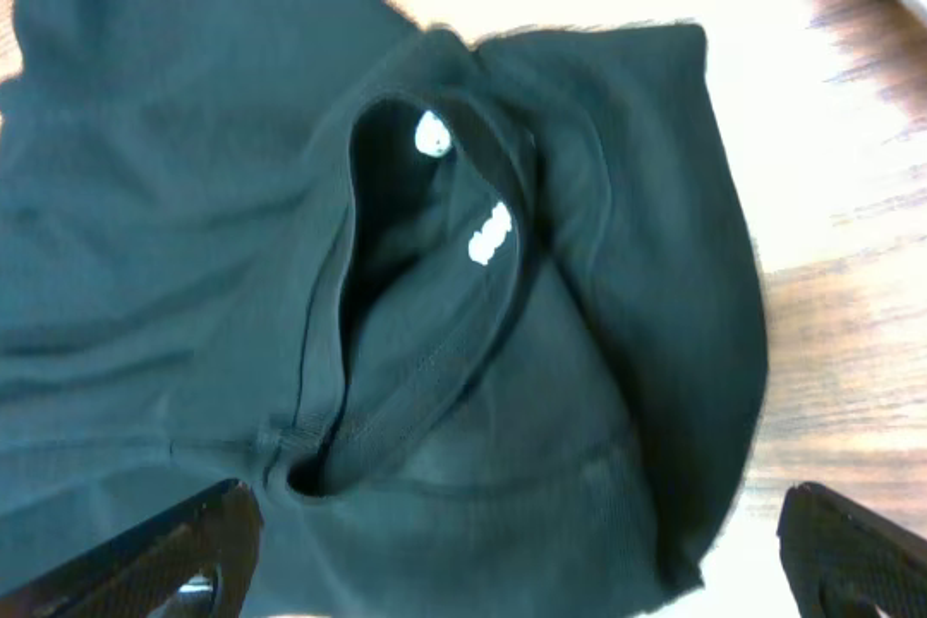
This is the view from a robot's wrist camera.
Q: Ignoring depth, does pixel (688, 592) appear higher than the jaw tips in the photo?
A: No.
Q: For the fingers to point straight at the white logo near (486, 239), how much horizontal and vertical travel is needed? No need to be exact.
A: I'd say 1cm left and 2cm up.
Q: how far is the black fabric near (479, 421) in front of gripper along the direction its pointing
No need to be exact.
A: Roughly 6cm ahead of the tips.
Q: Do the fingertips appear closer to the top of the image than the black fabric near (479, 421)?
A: No.
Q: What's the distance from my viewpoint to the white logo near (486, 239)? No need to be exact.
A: About 16cm from the camera.
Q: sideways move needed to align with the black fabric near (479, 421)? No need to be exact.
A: Probably 1cm left.
